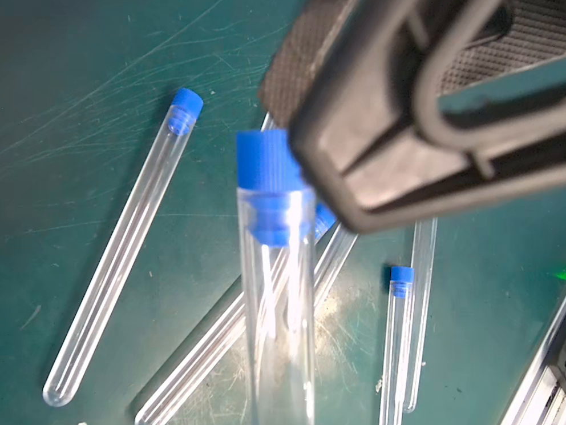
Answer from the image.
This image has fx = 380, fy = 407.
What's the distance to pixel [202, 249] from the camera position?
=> About 21.5 cm
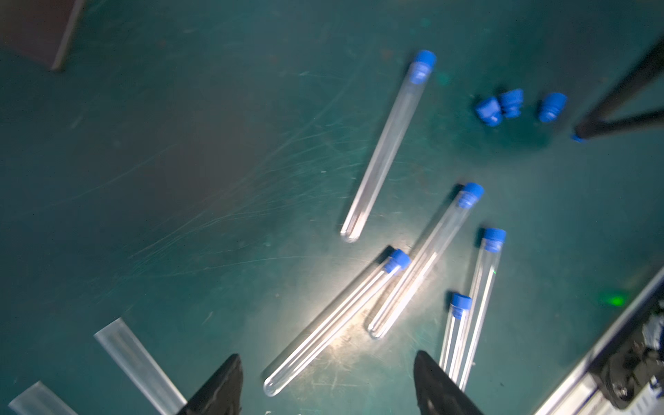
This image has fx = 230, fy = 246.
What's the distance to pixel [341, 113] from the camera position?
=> About 19.1 cm
